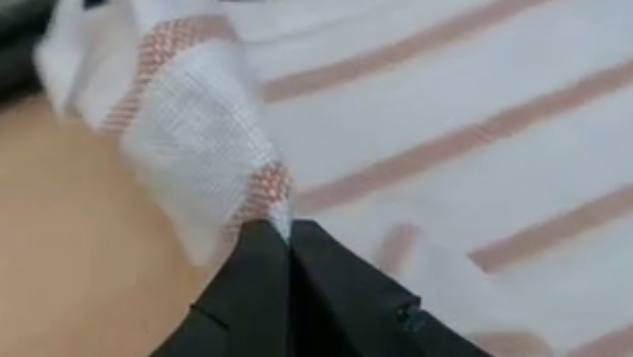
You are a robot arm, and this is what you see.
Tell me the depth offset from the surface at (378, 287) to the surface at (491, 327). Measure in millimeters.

98

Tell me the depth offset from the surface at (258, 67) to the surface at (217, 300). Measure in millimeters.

-121

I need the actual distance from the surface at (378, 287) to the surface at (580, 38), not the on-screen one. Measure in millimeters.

157

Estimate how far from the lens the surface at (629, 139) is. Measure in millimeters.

204

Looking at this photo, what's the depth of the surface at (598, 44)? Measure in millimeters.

212

